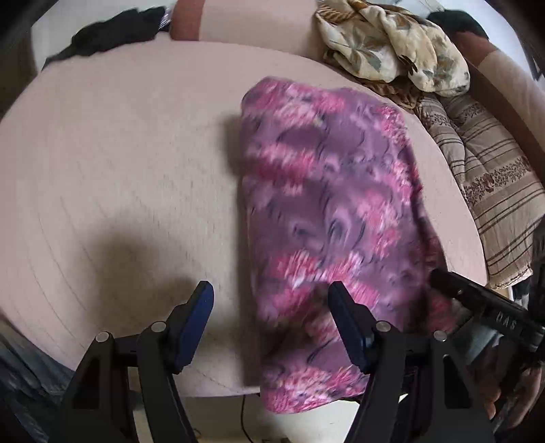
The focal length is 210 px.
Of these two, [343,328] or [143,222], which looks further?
[143,222]

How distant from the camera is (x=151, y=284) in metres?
0.134

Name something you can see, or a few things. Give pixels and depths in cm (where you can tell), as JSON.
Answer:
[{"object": "pink quilted sofa seat", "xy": [119, 170], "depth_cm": 16.4}, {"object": "black cloth", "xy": [109, 37]}, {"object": "striped throw", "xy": [493, 177]}, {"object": "armrest", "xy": [245, 24]}, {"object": "crumpled floral blanket", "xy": [391, 44]}]

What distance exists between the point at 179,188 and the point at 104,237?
8.3cm

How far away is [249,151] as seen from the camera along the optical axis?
0.508 feet

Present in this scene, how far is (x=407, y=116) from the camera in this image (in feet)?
1.423

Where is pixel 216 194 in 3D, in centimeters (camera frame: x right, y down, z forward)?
(-4.8, -2.9, 17.8)

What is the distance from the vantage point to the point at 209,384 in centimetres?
12.2

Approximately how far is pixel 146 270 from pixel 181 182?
0.084 metres

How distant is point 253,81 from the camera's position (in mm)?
301

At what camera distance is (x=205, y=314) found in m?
0.099

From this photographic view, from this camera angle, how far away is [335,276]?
0.131 metres

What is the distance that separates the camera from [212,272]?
0.495ft

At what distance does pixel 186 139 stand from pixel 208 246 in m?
0.123

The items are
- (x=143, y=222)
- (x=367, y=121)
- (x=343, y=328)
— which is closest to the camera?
(x=343, y=328)

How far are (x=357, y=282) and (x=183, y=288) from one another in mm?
129

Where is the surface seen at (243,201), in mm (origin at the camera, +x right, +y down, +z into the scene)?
(-24, -22, 181)
